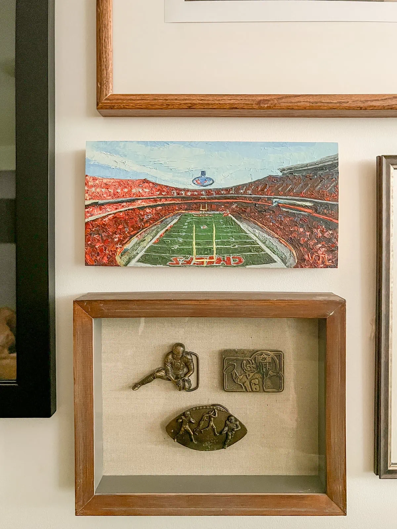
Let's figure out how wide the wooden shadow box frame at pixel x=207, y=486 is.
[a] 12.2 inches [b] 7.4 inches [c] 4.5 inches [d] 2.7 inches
[a]

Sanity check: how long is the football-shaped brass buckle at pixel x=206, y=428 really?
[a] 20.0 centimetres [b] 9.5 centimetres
[b]

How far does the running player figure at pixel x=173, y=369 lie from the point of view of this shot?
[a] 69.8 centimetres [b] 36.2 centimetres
[a]

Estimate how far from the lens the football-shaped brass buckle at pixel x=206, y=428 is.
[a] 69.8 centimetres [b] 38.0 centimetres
[a]

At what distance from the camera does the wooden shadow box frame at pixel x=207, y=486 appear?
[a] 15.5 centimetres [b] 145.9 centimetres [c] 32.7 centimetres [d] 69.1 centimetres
[d]

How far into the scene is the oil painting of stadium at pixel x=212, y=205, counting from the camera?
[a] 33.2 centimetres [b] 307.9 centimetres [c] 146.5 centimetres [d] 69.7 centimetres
[d]

